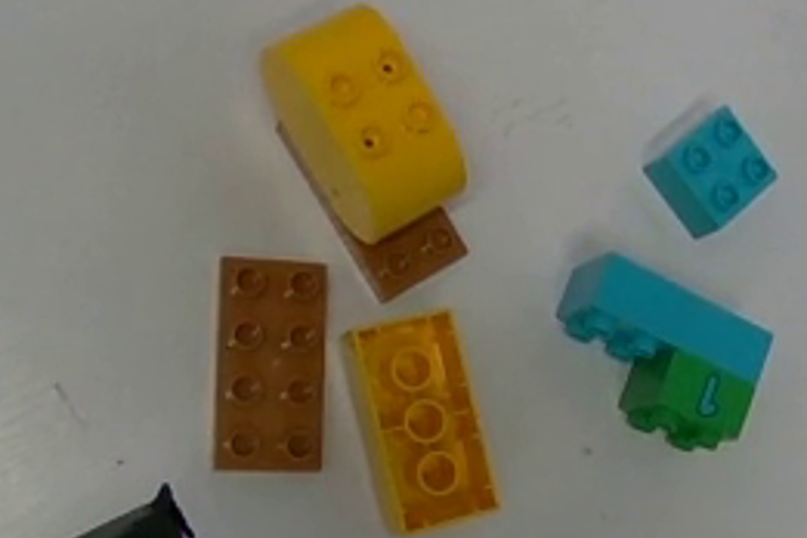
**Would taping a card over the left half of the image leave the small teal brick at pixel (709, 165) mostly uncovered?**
yes

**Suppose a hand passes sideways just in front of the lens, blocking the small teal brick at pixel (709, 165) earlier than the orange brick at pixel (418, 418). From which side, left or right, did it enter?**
right

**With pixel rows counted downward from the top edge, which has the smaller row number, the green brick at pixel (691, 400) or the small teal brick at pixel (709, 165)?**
the small teal brick

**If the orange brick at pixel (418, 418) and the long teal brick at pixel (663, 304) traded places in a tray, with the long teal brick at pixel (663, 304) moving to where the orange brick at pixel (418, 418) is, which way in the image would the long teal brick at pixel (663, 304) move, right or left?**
left

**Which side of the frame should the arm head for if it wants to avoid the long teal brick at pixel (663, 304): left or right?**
left

